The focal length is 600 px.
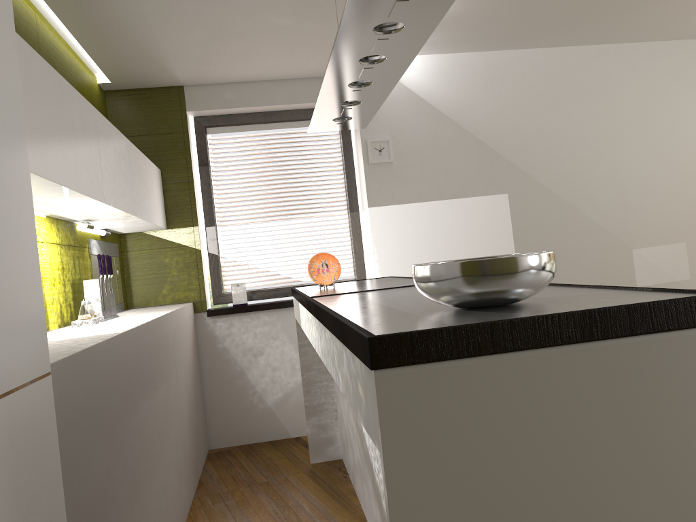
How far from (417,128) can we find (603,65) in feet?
5.26

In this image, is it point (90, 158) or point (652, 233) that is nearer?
point (90, 158)

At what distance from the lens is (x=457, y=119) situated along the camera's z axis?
4583 millimetres

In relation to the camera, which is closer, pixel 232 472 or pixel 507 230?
pixel 232 472

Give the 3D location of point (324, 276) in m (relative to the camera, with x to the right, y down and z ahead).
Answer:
(-0.13, 0.09, 3.23)

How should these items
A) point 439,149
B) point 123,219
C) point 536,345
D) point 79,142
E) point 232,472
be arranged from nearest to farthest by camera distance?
point 536,345, point 79,142, point 123,219, point 232,472, point 439,149

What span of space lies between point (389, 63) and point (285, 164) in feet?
8.27

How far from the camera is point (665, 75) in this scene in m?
4.82

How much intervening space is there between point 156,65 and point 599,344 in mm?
3652

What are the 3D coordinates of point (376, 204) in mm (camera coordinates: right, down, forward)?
(210, -423, 4487)

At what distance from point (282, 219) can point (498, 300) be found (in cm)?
359

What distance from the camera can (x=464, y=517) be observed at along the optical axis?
0.98 meters

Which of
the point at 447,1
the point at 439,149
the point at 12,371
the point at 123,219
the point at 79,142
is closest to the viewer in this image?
the point at 12,371

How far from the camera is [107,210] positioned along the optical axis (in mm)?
2936

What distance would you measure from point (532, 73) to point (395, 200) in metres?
1.48

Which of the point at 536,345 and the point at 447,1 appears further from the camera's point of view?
the point at 447,1

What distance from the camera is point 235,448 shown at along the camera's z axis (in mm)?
4354

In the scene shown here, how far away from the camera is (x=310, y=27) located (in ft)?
11.7

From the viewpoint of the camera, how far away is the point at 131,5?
3.06m

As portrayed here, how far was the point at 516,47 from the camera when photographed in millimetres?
4603

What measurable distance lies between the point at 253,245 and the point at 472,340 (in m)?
3.80

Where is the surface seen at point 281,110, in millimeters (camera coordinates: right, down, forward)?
(-513, -1166, 4669)

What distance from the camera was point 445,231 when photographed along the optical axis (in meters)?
4.56
